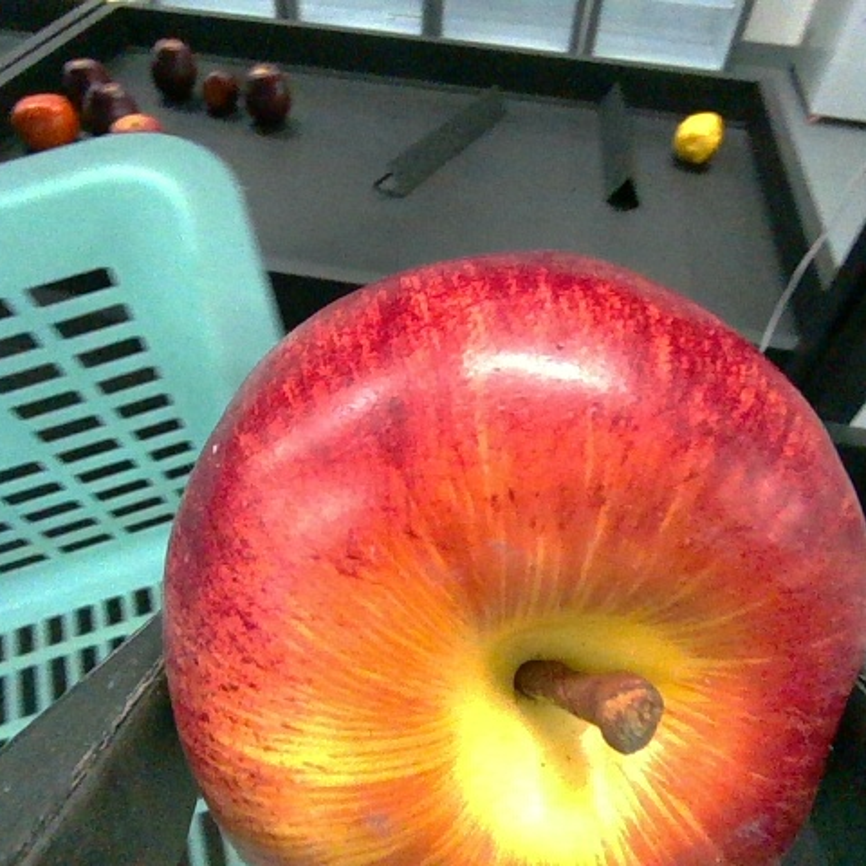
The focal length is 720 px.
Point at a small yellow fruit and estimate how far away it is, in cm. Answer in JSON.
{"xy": [697, 136], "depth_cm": 108.7}
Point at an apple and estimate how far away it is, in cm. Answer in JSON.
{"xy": [525, 578], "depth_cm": 6.4}
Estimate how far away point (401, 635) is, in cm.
6.3
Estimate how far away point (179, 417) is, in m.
0.277
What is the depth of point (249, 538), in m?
0.064
